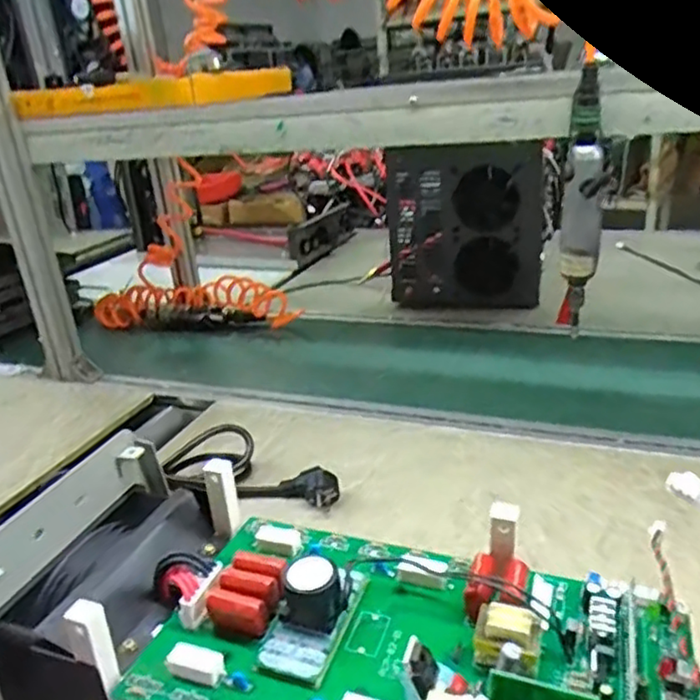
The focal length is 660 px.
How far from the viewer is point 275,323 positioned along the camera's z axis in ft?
3.891

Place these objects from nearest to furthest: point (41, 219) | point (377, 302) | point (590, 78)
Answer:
1. point (590, 78)
2. point (41, 219)
3. point (377, 302)

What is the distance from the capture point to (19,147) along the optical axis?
101.3cm

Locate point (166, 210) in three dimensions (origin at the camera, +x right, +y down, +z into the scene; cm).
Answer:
(-35.8, -27.2, 128.9)

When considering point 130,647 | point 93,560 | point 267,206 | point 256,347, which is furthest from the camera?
point 267,206

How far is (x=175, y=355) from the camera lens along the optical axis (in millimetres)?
1223

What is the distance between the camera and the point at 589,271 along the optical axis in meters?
0.724

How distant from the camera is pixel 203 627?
12.45 inches

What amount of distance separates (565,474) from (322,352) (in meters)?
0.514

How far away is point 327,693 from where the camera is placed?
0.279 metres

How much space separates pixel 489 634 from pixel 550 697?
0.036 m

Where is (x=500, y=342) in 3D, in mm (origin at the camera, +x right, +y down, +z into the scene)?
(252, -13, 1100)

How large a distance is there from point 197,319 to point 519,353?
0.609 m

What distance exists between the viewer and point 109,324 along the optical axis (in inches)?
50.89

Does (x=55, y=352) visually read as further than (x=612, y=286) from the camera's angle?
No

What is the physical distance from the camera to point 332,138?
78.0cm

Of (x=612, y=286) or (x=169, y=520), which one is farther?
(x=612, y=286)

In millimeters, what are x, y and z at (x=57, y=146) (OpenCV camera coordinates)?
(-419, -291, 945)

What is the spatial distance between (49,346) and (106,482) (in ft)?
2.650

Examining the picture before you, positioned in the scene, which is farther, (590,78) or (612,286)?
(612,286)

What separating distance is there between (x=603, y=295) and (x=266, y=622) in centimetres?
132.4

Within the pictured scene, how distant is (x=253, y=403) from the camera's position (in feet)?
3.126

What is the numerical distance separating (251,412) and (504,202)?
23.26 inches
